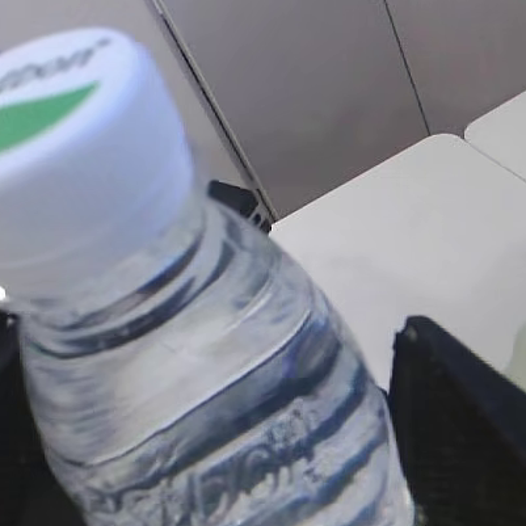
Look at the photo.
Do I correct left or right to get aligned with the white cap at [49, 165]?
Left.
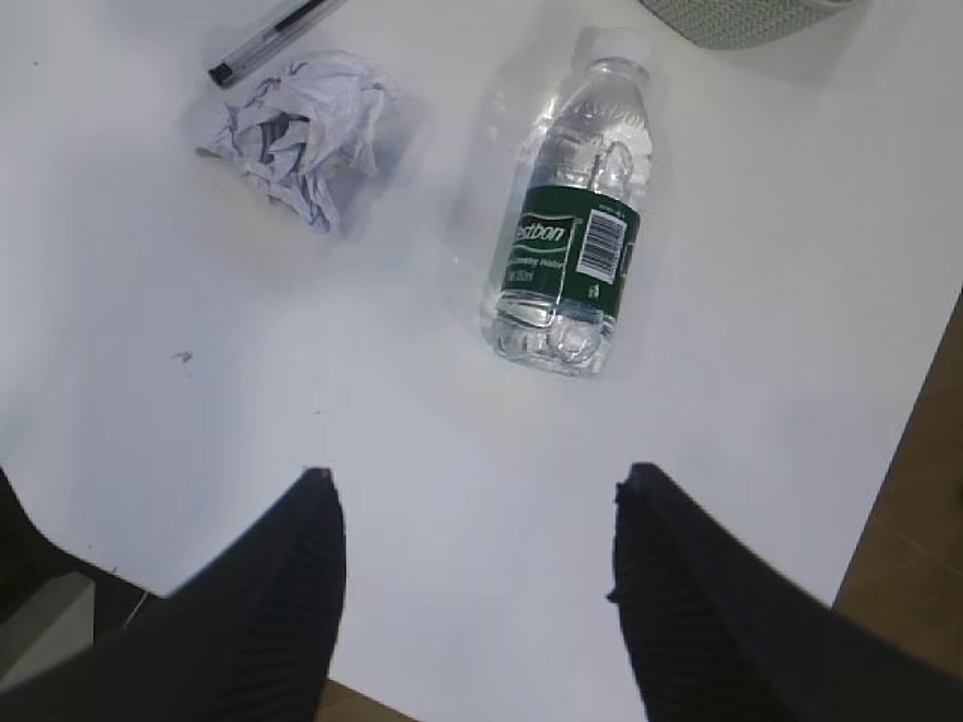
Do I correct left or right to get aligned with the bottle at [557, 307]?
Right.
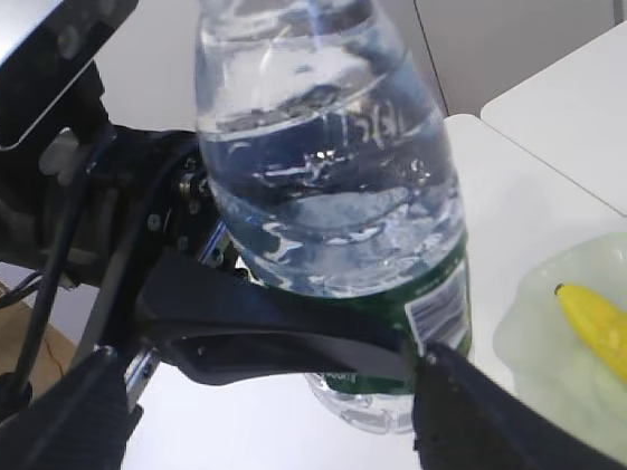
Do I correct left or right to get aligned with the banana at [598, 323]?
Right.
